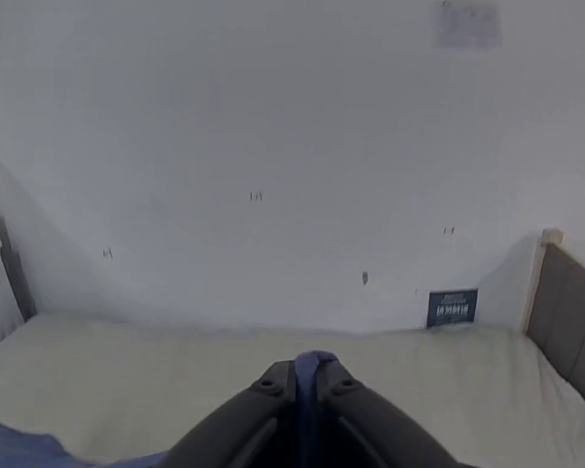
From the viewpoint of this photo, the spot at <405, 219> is 102.7 cm away.
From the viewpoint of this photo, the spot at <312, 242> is 109.9 cm away.
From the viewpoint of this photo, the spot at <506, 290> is 104.2 cm away.
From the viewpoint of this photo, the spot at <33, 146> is 116.0 cm away.
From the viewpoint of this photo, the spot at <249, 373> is 95.5 cm away.
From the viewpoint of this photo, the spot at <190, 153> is 107.0 cm away.
